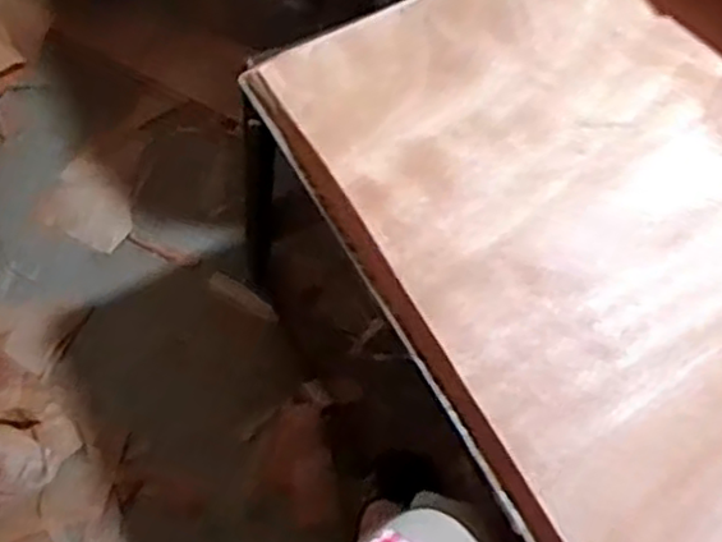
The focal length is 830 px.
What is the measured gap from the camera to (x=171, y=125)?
138.3 cm

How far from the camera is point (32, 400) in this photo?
1.148m

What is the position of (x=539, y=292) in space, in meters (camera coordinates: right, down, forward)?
(0.137, 0.016, 0.672)

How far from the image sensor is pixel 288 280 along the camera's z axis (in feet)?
3.868

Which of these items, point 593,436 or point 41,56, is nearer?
point 593,436

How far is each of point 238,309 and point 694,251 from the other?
0.680 metres

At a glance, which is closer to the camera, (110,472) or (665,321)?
(665,321)

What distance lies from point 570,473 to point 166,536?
2.232 feet

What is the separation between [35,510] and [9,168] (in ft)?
1.752

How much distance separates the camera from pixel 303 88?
737 mm

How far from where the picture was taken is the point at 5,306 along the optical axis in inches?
48.01

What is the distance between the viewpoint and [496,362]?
2.117 feet

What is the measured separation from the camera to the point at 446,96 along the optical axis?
29.23 inches

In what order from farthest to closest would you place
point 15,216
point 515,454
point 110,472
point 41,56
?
1. point 41,56
2. point 15,216
3. point 110,472
4. point 515,454

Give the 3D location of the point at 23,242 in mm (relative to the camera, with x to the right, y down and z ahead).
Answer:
(-526, -45, 1243)

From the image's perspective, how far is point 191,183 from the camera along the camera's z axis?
58.00 inches

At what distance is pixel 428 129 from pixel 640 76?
0.195 metres

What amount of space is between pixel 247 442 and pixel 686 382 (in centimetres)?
66.6

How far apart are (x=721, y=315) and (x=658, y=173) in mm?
128

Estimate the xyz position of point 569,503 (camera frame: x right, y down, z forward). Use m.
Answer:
(0.144, 0.163, 0.615)

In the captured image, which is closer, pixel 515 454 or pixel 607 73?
pixel 515 454

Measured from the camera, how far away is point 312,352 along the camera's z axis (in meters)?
1.176

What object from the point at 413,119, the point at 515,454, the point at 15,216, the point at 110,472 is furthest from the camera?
the point at 15,216
